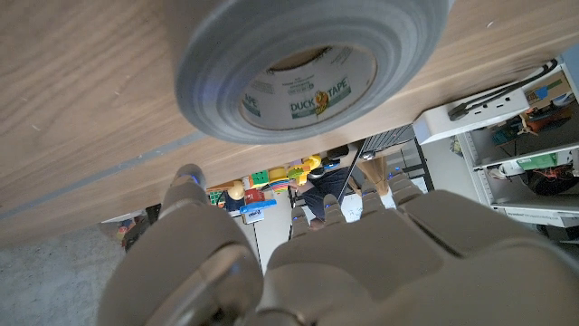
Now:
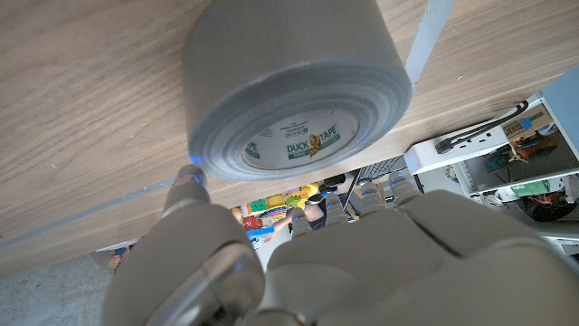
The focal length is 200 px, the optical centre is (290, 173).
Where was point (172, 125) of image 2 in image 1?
[161, 78]
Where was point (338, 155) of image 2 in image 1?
[348, 113]
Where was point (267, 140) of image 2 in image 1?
[268, 97]
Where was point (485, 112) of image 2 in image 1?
[507, 73]
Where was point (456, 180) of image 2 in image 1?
[460, 154]
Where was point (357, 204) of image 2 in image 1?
[360, 177]
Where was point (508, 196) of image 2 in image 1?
[513, 169]
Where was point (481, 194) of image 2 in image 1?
[485, 167]
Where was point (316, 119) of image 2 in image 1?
[323, 73]
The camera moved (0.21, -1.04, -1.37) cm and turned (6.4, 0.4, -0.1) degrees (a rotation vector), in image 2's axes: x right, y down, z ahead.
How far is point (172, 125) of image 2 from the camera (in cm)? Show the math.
Match in image 1: (161, 78)
Lens distortion: small, but non-square pixels can throw off triangulation
Depth ≈ 16.5 cm
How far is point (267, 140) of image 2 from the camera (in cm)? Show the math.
Match in image 1: (268, 97)
Lens distortion: small, but non-square pixels can throw off triangulation
Depth ≈ 17.3 cm
